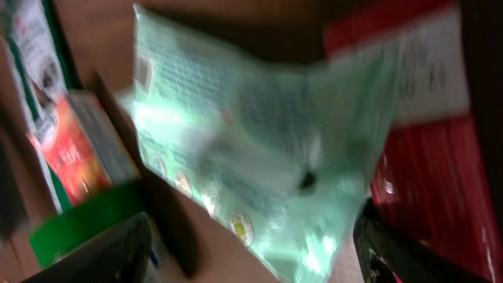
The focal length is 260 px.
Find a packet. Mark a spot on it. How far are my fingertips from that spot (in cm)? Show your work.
Where the fingertips would meet: pixel (248, 233), depth ≈ 9.5 cm
Packet: pixel (75, 140), depth ≈ 16.6 cm
Ahead = object depth - fingertip depth = 16.6 - 9.5 = 7.1 cm
Right of the fingertips ≈ -11.4 cm
Down from the fingertips ≈ -3.5 cm
Straight-line distance = sqrt(ahead^2 + right^2 + down^2) = sqrt(7.1^2 + (-11.4)^2 + (-3.5)^2) = 13.9 cm
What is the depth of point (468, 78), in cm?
6.7
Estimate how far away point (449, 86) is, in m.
0.07
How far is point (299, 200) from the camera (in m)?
0.09
